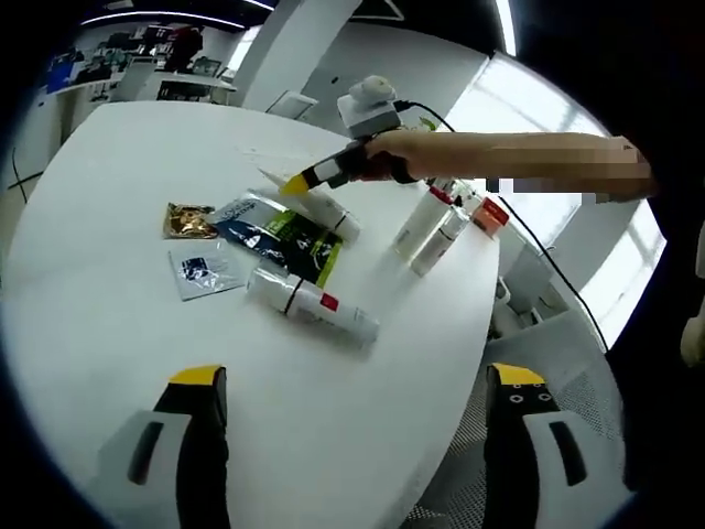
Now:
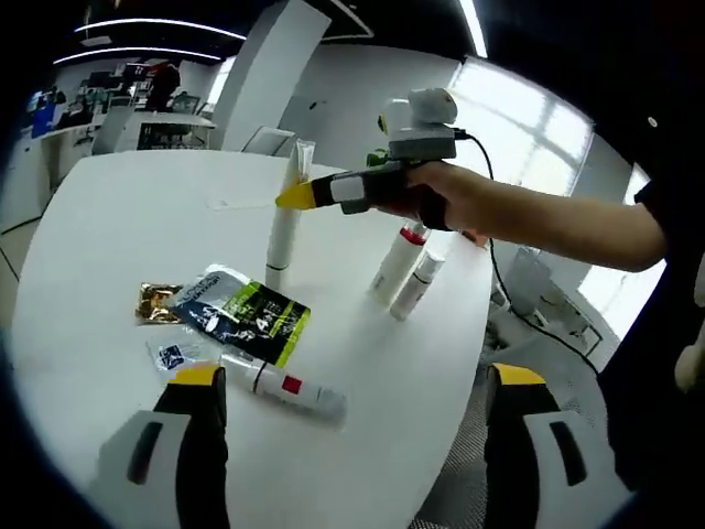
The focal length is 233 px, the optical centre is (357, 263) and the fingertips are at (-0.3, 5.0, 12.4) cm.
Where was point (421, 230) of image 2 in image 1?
[447, 190]
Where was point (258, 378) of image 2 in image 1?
[293, 295]
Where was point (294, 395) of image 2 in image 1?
[332, 312]
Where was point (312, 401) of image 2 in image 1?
[349, 321]
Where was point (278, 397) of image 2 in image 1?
[313, 314]
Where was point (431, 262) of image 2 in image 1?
[457, 220]
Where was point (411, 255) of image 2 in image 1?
[437, 212]
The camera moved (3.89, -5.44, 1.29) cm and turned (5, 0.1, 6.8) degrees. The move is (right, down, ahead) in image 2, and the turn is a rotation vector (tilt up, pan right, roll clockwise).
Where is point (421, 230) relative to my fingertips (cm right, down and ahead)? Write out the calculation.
Same point in image 1: (447, 190)
Lens distortion: too large to triangulate
Estimated depth ≈ 34.5 cm
Right of the camera ≈ 9.7 cm
Down from the camera ≈ -5.0 cm
From the fingertips = (right, down, depth) − fingertips = (9.7, -5.0, 34.5) − (-0.3, 5.0, 12.4) = (10.0, -10.0, 22.1) cm
Is that point where the fingertips would close? no
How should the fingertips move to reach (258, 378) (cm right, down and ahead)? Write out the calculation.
Same point in image 1: (293, 295)
Lens distortion: too large to triangulate
Estimated depth ≈ 17.4 cm
Right of the camera ≈ -8.8 cm
Down from the camera ≈ 10.1 cm
From the fingertips = (right, down, depth) − fingertips = (-8.8, 10.1, 17.4) − (-0.3, 5.0, 12.4) = (-8.5, 5.1, 5.0) cm
Is that point where the fingertips would close? no
